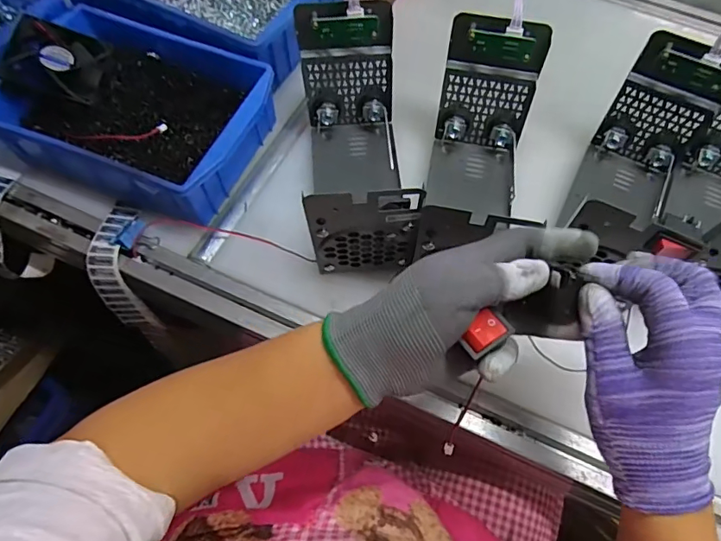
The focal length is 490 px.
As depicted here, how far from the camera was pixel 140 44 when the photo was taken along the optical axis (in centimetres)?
56.1

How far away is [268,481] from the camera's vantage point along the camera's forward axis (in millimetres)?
494

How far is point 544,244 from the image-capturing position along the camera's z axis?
0.304 metres

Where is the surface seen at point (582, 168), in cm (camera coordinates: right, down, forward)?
(25.0, -11.4, 53.5)

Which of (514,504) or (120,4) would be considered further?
(120,4)

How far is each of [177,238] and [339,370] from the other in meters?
0.312

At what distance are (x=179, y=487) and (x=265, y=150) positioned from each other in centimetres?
37.5

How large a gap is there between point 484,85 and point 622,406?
358 mm

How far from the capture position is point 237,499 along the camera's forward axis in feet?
1.579

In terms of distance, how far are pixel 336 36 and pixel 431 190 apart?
0.176m

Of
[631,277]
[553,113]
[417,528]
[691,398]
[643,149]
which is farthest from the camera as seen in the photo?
[553,113]

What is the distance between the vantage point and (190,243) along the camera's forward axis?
53.1cm

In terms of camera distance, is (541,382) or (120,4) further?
(120,4)

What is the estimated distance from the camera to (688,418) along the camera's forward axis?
25.1cm

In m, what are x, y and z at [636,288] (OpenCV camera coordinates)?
(0.160, 0.010, 0.272)

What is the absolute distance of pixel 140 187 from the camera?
51.0 centimetres

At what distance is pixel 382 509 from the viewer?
0.396 metres

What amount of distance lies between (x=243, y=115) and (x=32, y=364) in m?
0.741

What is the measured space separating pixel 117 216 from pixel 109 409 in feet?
0.825

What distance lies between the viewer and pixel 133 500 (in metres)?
0.293

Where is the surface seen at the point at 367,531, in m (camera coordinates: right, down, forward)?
(0.007, 0.196, 0.367)

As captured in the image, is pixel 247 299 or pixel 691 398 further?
pixel 247 299

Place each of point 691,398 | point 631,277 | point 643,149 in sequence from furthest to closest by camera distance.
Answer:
1. point 643,149
2. point 631,277
3. point 691,398
